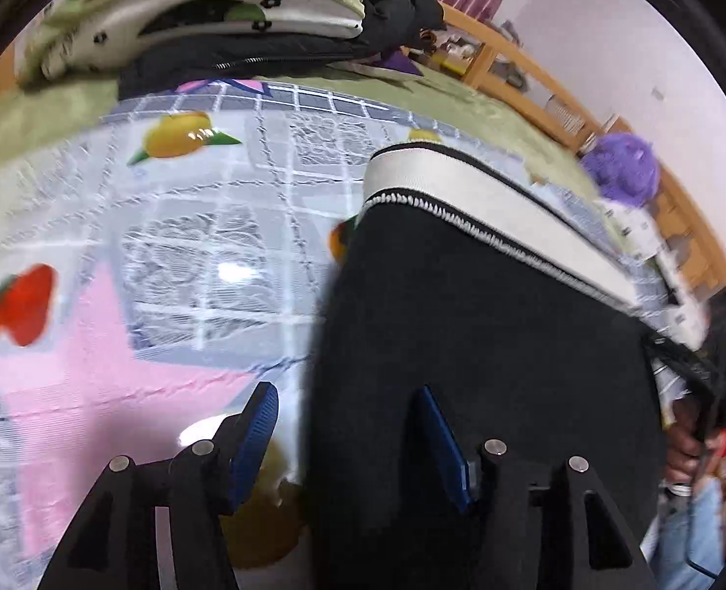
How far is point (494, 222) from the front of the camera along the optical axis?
0.428 ft

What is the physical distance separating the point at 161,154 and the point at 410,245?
0.18 m

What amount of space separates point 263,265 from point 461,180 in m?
0.11

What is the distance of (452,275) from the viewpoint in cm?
12.4

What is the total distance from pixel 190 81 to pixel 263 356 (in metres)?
0.34

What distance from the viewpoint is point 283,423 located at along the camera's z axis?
0.11 meters

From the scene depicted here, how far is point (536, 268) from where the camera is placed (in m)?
0.14

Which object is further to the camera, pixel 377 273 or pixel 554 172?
pixel 554 172

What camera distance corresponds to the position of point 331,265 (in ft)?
0.54

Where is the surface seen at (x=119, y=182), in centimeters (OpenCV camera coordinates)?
(-15.8, -7.8, 13.9)

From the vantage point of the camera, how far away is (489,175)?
0.13 m

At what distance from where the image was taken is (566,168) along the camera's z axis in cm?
80.8

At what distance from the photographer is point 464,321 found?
0.402ft

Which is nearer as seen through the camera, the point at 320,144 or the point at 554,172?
the point at 320,144

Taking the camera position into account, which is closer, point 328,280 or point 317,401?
point 317,401

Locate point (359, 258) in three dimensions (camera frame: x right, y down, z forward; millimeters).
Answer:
(-1, -15, 124)

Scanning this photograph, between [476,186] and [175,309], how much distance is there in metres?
0.15

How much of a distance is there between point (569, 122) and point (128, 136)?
1600 mm

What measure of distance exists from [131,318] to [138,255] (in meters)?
0.04

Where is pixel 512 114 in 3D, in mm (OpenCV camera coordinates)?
(520, -630, 809)

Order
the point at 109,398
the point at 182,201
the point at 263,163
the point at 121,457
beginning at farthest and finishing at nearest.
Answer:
the point at 263,163
the point at 182,201
the point at 109,398
the point at 121,457

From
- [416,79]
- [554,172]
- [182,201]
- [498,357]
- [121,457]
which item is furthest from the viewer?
[554,172]

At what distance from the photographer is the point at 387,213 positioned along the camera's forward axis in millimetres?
126
